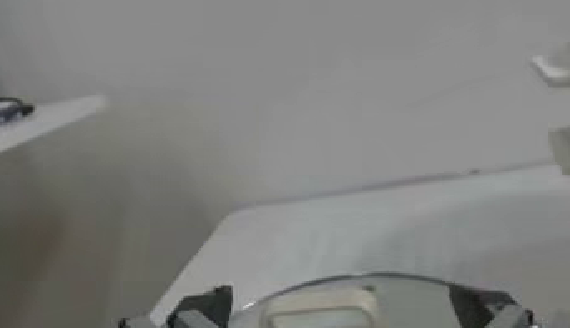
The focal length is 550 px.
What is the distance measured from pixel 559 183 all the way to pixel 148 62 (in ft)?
1.823

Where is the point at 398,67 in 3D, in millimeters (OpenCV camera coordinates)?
(146, -123, 695)

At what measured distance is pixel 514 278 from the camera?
0.467 meters

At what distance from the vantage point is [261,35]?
722 mm

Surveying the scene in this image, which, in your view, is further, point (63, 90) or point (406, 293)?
point (63, 90)

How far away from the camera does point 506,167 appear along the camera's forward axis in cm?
70.4

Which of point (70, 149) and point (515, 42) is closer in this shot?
point (515, 42)

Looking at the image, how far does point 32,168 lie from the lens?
0.864 meters

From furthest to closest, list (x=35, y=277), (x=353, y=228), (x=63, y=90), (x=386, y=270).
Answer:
(x=35, y=277)
(x=63, y=90)
(x=353, y=228)
(x=386, y=270)

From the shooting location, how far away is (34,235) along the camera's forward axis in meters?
0.903

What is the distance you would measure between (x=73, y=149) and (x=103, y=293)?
246mm

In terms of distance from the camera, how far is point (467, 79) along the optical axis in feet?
2.233

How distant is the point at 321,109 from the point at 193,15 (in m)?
0.210

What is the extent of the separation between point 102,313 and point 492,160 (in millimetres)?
667

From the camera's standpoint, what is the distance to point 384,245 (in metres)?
0.584

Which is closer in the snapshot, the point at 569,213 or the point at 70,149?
the point at 569,213

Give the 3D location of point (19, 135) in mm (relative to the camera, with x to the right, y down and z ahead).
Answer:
(-261, -28, 550)

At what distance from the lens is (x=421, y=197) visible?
0.686 metres

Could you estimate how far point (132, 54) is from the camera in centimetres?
76.9

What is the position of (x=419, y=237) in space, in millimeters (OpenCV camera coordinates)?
(146, 79, 582)

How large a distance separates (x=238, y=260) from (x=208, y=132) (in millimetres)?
221

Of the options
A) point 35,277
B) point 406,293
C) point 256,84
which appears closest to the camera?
point 406,293

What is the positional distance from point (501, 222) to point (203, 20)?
451 millimetres
